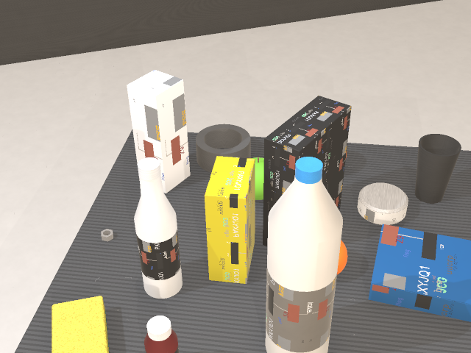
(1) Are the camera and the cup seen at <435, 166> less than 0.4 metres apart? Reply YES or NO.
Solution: NO
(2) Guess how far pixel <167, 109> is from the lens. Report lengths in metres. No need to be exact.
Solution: 1.1
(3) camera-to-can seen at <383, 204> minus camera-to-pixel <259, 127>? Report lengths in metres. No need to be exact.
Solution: -2.0
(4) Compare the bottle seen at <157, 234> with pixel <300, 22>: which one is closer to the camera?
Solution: bottle seen at <157, 234>
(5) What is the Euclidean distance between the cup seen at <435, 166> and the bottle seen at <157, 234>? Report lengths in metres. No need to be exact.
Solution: 0.5
